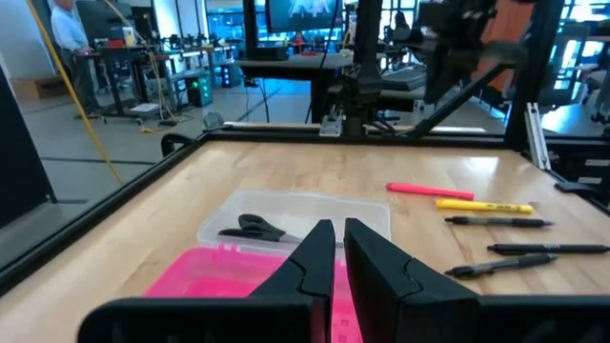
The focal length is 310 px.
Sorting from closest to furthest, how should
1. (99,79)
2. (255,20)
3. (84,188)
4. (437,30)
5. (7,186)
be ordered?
(437,30)
(255,20)
(7,186)
(84,188)
(99,79)

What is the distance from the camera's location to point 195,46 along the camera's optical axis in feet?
14.607

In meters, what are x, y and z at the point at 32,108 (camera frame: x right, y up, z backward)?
(-3.963, 0.963, -4.405)

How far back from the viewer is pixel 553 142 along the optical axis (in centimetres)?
67.8

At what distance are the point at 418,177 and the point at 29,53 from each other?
5741 mm

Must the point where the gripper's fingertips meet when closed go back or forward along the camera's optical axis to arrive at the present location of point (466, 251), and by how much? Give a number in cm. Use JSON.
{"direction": "forward", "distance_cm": 26.1}

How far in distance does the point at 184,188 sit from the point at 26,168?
217.6 centimetres

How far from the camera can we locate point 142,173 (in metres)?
0.552

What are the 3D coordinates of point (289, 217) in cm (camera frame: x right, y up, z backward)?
(-2.6, -6.0, -43.3)

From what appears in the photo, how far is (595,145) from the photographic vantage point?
66.4 cm

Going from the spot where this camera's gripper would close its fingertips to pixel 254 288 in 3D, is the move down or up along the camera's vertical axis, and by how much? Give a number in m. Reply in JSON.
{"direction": "down", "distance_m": 0.098}

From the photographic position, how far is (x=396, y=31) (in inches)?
18.51

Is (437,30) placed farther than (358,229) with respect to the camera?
Yes

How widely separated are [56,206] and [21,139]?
0.478 m

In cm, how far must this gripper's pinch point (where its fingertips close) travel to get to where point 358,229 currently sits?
1.4

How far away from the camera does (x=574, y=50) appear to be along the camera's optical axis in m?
3.414

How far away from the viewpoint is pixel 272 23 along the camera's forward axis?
113.1 cm

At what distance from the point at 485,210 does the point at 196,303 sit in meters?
0.506

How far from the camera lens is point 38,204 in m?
2.066

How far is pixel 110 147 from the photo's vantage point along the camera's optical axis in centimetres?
322.0

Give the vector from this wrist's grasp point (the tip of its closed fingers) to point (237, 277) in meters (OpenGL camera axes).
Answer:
(-0.083, -0.089, -0.215)

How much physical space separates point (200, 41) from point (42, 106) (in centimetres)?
256.8

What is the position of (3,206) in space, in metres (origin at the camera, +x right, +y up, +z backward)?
(-1.825, -0.188, -1.834)

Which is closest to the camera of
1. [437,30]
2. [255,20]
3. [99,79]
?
[437,30]

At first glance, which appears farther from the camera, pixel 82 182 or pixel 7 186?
pixel 82 182

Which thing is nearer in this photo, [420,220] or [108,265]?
[108,265]

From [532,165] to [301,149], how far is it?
18.65 inches
